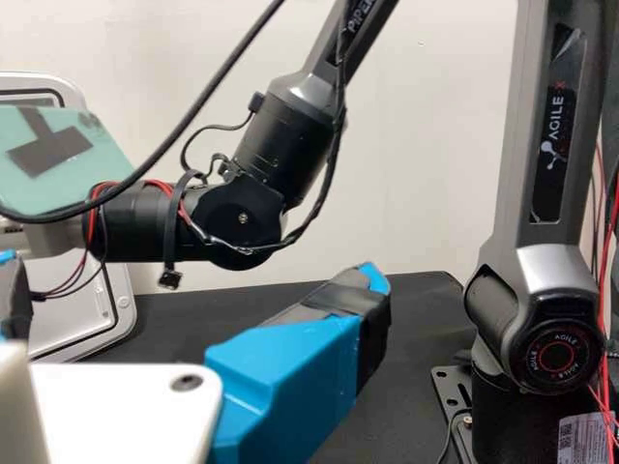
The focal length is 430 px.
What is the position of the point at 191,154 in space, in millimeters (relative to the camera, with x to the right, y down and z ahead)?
(-184, -126, 686)

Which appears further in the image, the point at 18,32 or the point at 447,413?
the point at 18,32

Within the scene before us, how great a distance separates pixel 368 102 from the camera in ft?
2.189

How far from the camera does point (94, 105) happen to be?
2.140ft

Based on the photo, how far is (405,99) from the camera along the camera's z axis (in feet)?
2.192

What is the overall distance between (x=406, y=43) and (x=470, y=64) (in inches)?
4.07

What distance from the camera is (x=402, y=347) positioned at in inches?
20.94

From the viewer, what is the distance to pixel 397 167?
2.287 feet

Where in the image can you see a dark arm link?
[556, 127]

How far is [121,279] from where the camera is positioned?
602 mm

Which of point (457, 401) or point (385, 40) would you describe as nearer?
point (457, 401)

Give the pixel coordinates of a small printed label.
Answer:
(590, 424)

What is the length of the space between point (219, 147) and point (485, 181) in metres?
0.435

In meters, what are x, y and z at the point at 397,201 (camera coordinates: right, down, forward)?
(0.150, -0.053, 0.713)

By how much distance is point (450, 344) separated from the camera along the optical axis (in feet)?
1.740

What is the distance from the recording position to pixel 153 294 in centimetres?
76.9

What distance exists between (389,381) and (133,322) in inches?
14.56

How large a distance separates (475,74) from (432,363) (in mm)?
441
